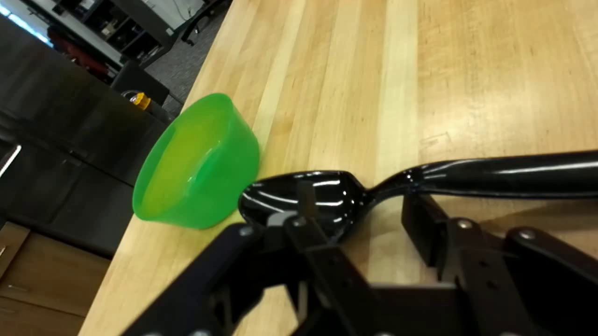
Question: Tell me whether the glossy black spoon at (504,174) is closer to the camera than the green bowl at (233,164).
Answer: Yep.

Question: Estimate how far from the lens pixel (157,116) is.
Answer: Depth: 267.0 cm.

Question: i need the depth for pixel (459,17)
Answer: It's roughly 22.8 cm from the lens.

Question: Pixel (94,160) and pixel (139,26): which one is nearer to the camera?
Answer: pixel (94,160)

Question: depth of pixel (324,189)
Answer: I'd estimate 18.1 cm.

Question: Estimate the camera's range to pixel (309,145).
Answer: Maybe 26.1 cm.

